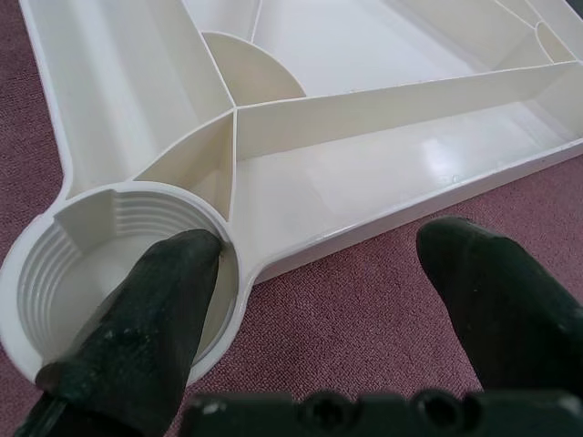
So how far is the spot at (168,200) from the socket located at (109,255) (meters)?
0.022
Depth of the socket located at (109,255) from the viewer (meters)?
0.100
What depth does the camera see the spot at (96,282) at (meters)?
0.095
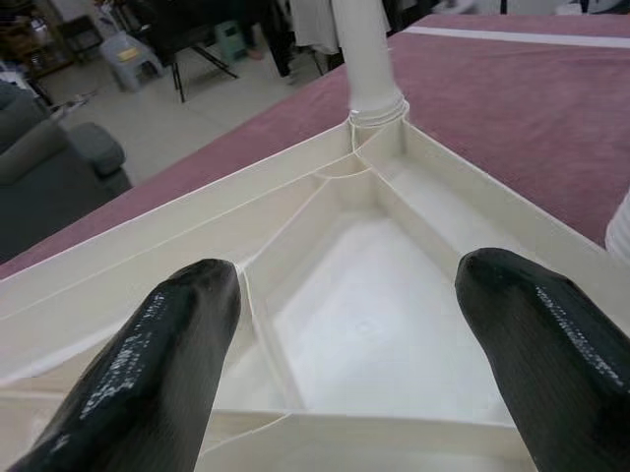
So how far is the spot at (539,90) from the ribbed underside located at (363,335) (meters)?
0.303
Depth of the ribbed underside located at (363,335) from the viewer (meters)?
0.226
What depth does the camera see the spot at (539,90) at (meters)?
0.373
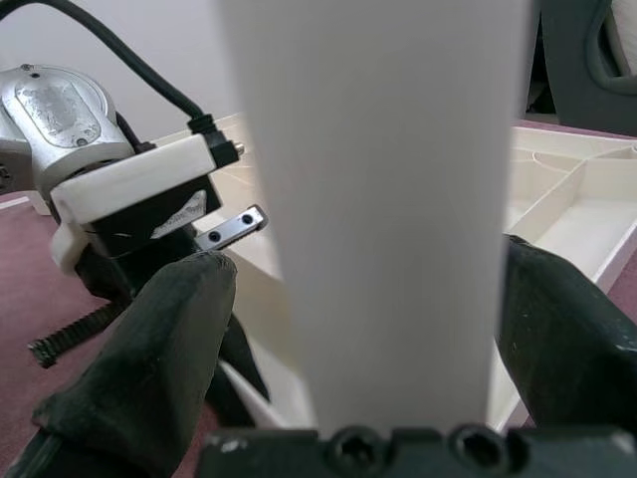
So how far is the spot at (322,54) from the leg located at (377,200) (meters)?
0.024
Depth of the spot at (392,219) from the viewer (meters)?
0.067
What depth does the camera see the leg located at (377,200) at (meters)?
0.066
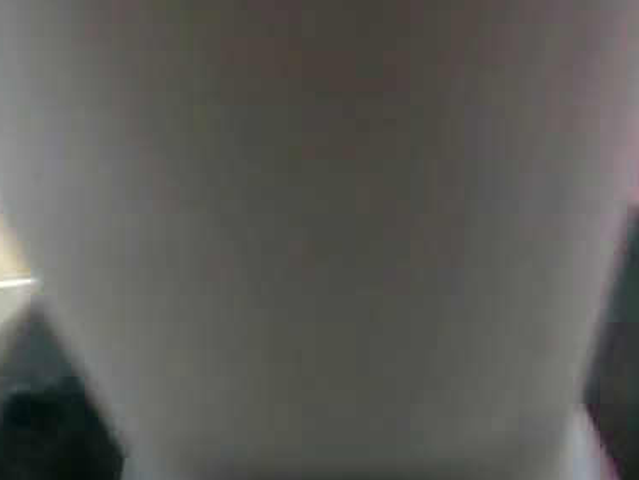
So how far is the leg located at (304,117) from the spot at (521,248) (meters)?
0.032
Depth of the leg located at (304,117) from the viewer (meters)?
0.050
What depth does the camera see the spot at (336,268) at (meters)?
0.067
